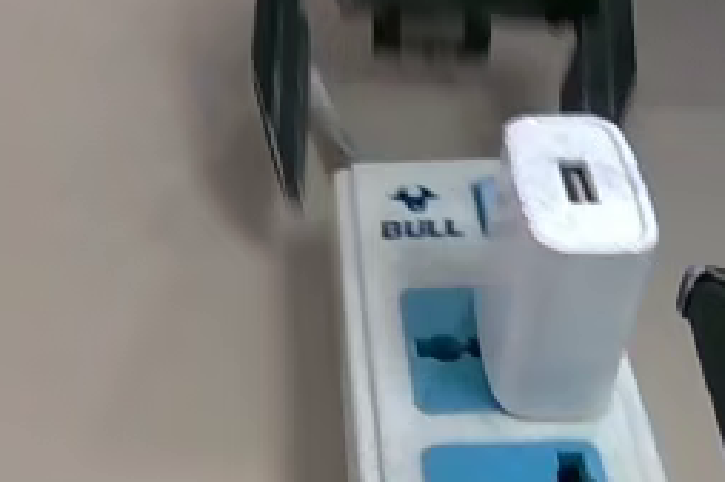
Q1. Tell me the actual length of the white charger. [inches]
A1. approximately 2 inches

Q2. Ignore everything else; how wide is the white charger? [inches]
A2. approximately 1 inch

